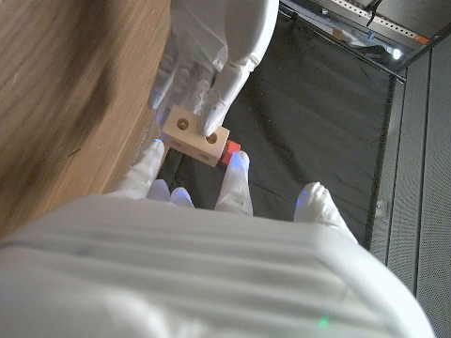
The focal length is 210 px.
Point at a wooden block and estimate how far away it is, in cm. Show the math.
Position in the image: (182, 137)
Opposite edges: (165, 122), (223, 149)
Size in the image = sqrt((223 - 165)^2 + (149 - 122)^2) = 64 px
Real size: about 6.5 cm
Depth = focal length * real size / size in the image = 210 * 6.5 / 64 = 21.3 cm
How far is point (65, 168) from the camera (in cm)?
25.5
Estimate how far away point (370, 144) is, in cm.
88.5
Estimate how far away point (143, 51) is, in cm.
33.1
